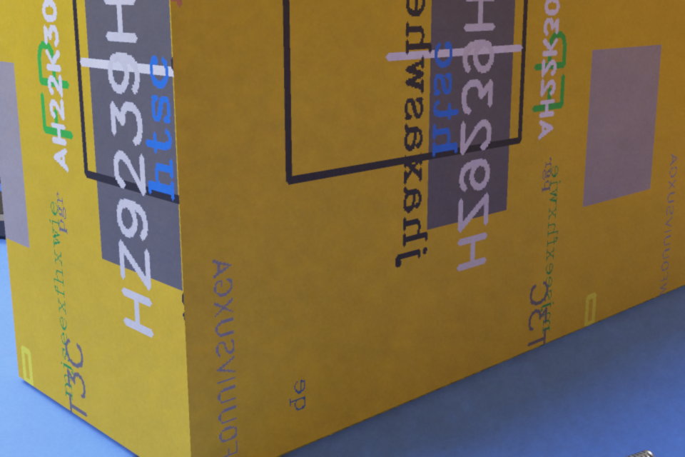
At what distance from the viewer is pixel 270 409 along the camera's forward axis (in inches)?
6.02

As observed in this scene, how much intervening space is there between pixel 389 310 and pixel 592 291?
67 millimetres

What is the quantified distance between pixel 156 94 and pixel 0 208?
187mm

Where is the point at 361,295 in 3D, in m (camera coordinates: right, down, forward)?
(0.003, 0.012, 0.163)

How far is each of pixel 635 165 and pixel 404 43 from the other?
0.084 metres

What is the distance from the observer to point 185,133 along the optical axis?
132mm

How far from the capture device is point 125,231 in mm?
146

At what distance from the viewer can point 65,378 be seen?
0.564 ft

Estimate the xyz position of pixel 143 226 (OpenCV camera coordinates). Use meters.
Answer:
(-0.030, 0.000, 0.142)

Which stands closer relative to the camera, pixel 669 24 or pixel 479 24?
pixel 479 24

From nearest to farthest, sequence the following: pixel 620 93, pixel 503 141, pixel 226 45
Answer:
pixel 226 45 < pixel 503 141 < pixel 620 93

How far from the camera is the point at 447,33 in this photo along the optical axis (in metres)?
0.166

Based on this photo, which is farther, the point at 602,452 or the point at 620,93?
the point at 620,93

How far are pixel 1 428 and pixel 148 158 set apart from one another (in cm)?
6.4

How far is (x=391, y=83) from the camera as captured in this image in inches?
6.24

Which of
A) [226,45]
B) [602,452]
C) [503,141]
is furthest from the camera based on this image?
[503,141]

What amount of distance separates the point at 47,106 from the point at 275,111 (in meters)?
0.043

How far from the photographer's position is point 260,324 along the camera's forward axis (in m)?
0.148

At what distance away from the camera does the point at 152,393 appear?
149 mm

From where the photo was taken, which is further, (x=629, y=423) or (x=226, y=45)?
(x=629, y=423)

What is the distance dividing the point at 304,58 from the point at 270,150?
0.015 m

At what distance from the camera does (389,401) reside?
173mm

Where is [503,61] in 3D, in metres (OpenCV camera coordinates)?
(0.030, -0.031, 0.178)
